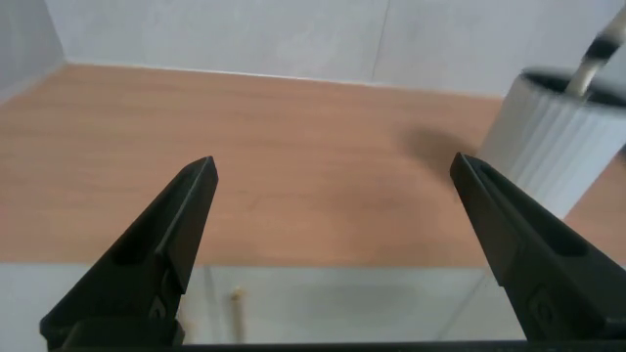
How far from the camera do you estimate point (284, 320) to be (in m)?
0.49

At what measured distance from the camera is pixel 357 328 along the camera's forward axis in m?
0.54

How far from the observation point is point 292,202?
466 millimetres

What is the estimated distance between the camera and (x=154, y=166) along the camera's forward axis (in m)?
0.49

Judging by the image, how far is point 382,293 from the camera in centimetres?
46.7

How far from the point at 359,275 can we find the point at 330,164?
0.685 ft

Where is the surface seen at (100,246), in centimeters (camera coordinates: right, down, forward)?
(-24.1, 7.7, 36.2)

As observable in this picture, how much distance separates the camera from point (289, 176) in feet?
1.69

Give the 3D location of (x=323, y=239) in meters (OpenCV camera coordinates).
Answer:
(0.016, 0.078, 0.418)

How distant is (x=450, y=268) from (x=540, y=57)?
0.83 meters

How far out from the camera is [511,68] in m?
0.92

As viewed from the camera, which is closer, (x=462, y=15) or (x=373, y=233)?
(x=373, y=233)

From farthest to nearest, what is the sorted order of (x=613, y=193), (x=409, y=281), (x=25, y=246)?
(x=613, y=193), (x=409, y=281), (x=25, y=246)

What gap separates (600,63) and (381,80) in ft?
1.88

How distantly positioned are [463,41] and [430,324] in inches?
28.41

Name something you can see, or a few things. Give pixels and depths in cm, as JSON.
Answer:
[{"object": "wooden countertop", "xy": [292, 166], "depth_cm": 53.9}]

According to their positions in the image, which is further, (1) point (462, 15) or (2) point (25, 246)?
(1) point (462, 15)

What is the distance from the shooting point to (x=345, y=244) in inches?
16.31
